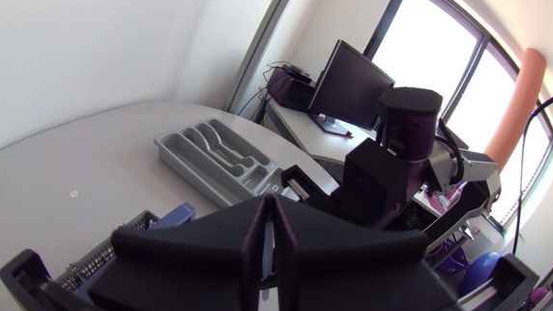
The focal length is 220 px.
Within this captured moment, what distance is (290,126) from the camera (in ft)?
3.922

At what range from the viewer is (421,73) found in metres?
1.870

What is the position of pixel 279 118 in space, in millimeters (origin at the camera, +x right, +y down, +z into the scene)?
(18, -223, 1322)

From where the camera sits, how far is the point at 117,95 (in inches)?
23.46

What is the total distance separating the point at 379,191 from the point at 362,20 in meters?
2.216

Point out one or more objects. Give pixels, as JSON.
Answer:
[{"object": "organizer", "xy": [210, 152]}]

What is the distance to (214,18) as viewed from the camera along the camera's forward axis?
81.3 centimetres

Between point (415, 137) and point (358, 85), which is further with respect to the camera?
point (358, 85)

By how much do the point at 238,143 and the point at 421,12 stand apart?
7.874ft

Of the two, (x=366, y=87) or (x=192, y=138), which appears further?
(x=366, y=87)

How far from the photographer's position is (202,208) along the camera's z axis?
0.495 m

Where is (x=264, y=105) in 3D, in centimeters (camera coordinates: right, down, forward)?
(-8.0, -35.1, 150.2)

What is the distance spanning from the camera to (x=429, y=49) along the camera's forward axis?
5.691ft

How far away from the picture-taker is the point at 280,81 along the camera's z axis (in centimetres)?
136.5

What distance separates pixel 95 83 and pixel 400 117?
29.82 inches

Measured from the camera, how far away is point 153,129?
63.1 cm

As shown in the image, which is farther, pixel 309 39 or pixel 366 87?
pixel 309 39

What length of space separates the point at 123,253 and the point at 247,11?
1.229 metres
